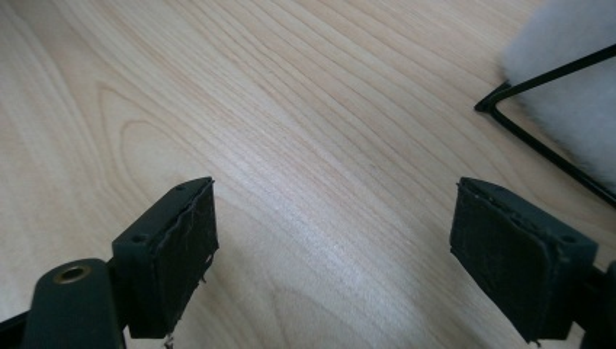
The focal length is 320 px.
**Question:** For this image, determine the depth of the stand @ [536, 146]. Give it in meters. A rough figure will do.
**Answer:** The camera sees the stand @ [536, 146] at a depth of 0.13 m.

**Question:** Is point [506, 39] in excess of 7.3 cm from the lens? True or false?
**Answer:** true

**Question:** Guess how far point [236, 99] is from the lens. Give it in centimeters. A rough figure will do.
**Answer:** The camera is separated from point [236, 99] by 14 cm.

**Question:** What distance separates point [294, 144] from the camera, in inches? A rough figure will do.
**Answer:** The estimated depth of point [294, 144] from the camera is 5 in.

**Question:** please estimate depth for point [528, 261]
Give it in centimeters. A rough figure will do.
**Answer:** The camera sees point [528, 261] at a depth of 6 cm.

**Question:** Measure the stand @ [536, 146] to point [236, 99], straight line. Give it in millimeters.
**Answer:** Measured point to point, the stand @ [536, 146] and point [236, 99] are 128 mm apart.

